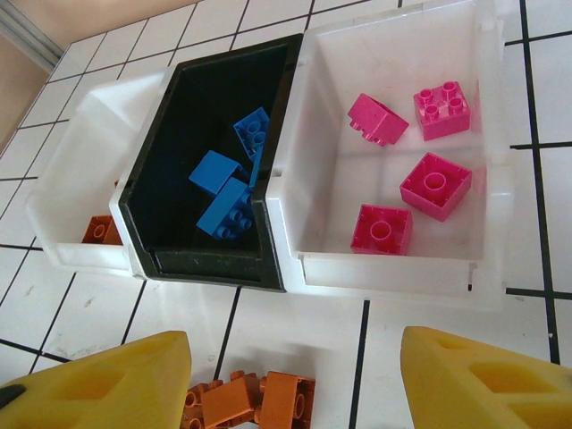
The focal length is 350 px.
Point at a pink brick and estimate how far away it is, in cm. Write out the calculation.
Location: (438, 183)
Opposite edges: (421, 210), (449, 161)
Size in pixels = √((449 − 421)² + (210 − 161)²) = 56 px
Physical size ≈ 3.5 cm
Depth = focal length × physical size / size in pixels = 350 × 3.5 / 56 = 21.9 cm
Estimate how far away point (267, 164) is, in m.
0.213
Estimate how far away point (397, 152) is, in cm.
27.0
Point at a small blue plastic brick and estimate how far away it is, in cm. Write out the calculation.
Location: (229, 216)
Opposite edges: (214, 237), (250, 188)
Size in pixels = √((250 − 214)² + (237 − 188)²) = 61 px
Physical size ≈ 4.6 cm
Depth = focal length × physical size / size in pixels = 350 × 4.6 / 61 = 26.4 cm
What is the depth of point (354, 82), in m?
0.276
